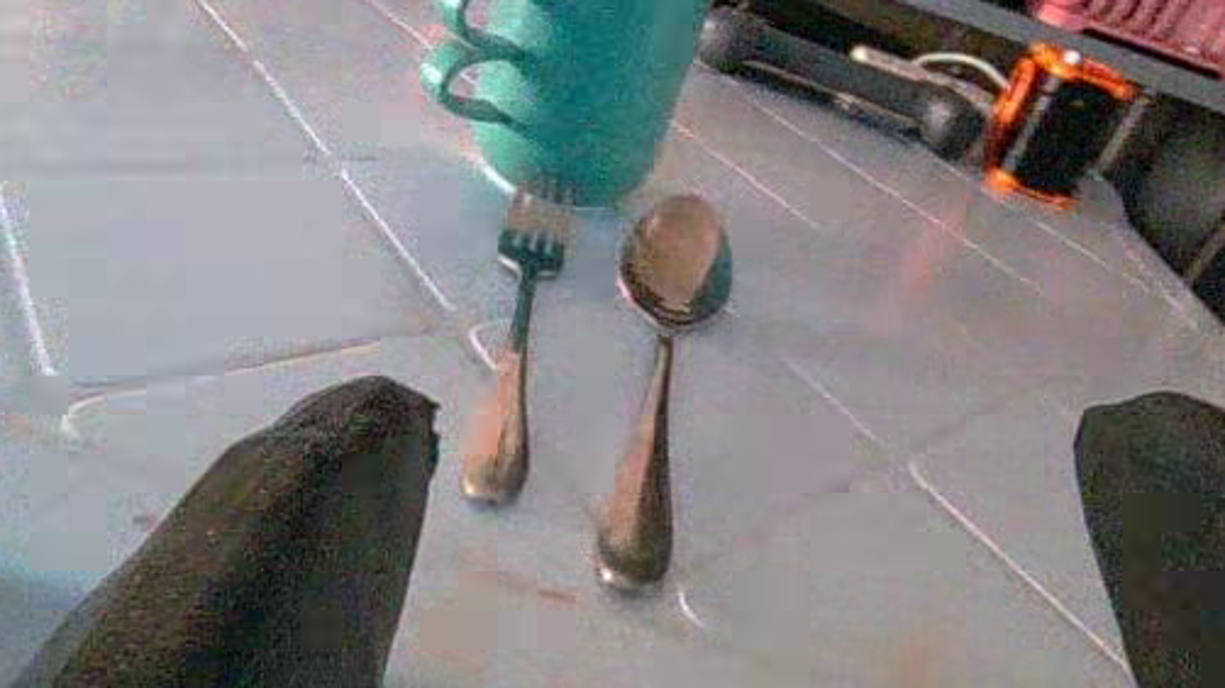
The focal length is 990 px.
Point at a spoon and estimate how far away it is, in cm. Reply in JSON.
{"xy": [672, 276], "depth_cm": 33.2}
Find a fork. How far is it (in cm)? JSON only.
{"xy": [533, 247], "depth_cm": 34.2}
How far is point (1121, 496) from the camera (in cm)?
9.2
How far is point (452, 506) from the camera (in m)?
0.23
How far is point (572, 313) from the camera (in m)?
0.32
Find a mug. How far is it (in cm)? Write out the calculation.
Position in the image: (586, 47)
Edges: (439, 14), (673, 100)
Apparent size = sqrt((673 - 439)^2 + (100 - 14)^2) = 249 px
Actual size ≈ 9.0 cm
Depth = focal length * actual size / apparent size = 990 * 9.0 / 249 = 35.8 cm
